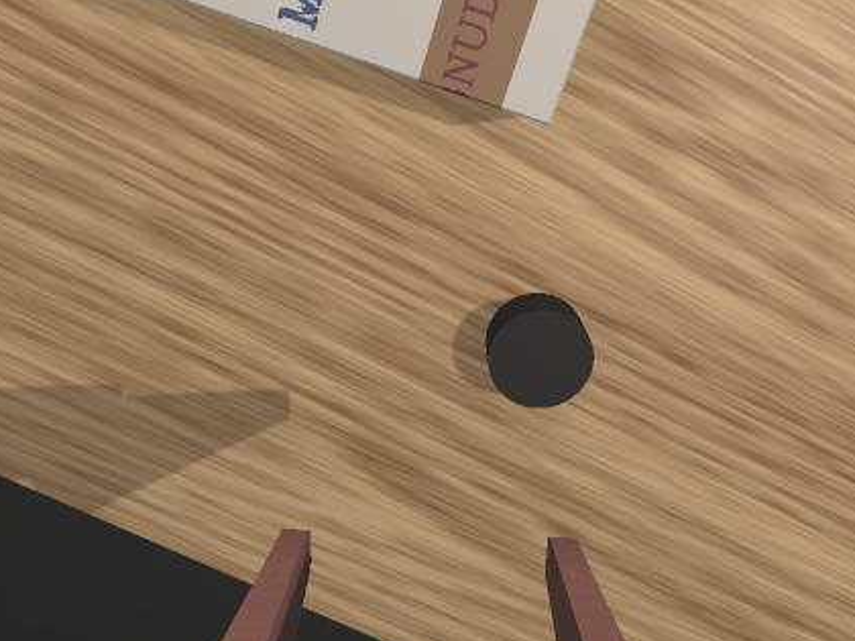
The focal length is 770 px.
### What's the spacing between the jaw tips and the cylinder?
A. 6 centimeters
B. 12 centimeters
B

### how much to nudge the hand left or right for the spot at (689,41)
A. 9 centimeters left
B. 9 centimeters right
B

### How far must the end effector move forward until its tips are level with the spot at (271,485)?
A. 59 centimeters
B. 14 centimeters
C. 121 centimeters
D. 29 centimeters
B

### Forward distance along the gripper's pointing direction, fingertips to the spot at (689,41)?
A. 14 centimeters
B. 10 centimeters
A

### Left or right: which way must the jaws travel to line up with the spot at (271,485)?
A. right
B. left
B

